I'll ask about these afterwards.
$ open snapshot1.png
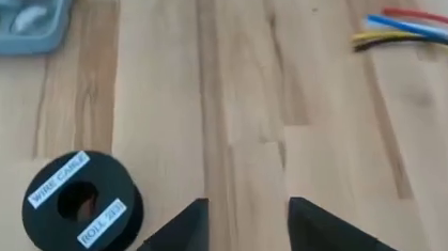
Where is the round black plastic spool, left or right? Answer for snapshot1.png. Left
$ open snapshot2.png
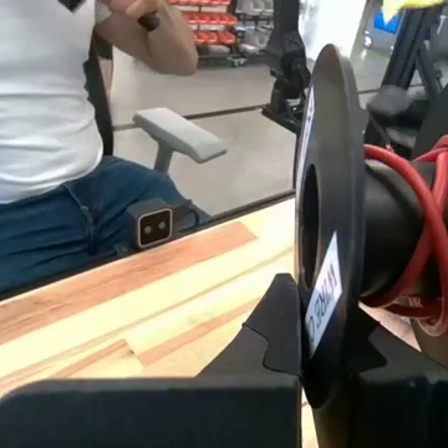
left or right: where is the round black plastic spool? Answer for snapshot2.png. Right
